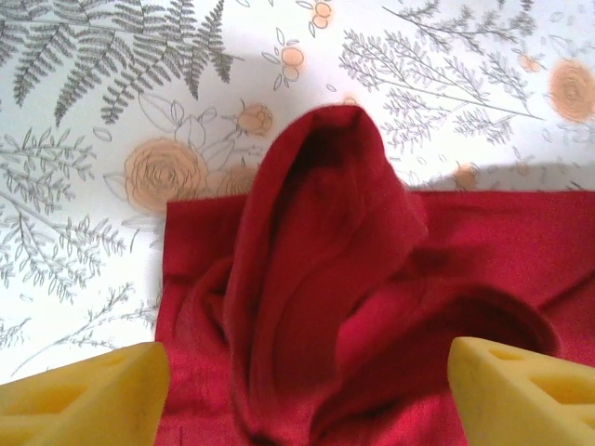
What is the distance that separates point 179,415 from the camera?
16.7 centimetres

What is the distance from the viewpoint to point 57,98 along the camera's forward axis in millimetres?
174

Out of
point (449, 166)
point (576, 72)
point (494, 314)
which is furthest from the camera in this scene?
point (576, 72)

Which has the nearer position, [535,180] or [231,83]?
[231,83]

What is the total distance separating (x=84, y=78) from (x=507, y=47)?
26.7 cm

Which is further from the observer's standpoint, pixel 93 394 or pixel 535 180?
pixel 535 180

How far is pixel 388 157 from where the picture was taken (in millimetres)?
220

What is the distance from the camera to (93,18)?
0.593 ft

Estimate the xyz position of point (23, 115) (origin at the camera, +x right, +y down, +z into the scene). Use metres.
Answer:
(-0.132, -0.051, 0.170)

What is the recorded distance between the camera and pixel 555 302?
0.20m

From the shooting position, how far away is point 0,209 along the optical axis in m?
0.17

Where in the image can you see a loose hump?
(316, 232)

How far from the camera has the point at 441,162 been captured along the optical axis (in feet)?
0.76

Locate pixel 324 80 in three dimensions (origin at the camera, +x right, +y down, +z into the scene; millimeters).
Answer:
(14, -84, 213)

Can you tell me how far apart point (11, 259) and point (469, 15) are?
0.999 feet

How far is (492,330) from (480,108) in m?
0.15

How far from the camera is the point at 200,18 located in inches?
7.69

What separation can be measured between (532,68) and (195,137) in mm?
239
